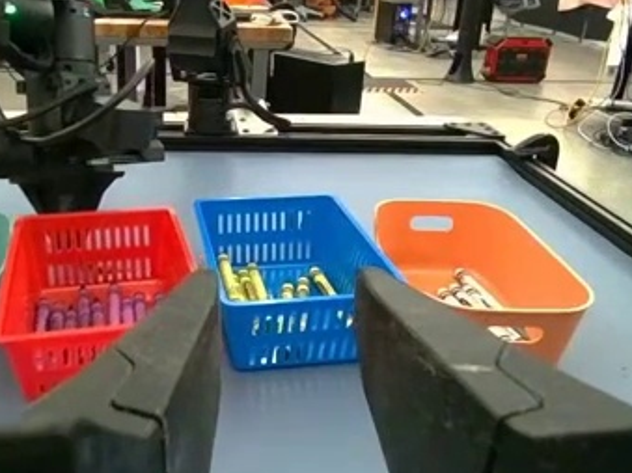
The orange tray at pixel 439,235: left or right of the hand?
Answer:
right
Can you tell how far the blue tray at pixel 286,233 is from the camera?
Answer:
48.0 cm
How far forward is the orange tray at pixel 439,235, measured from the fingertips along where the gripper points?
Answer:
34.0 cm
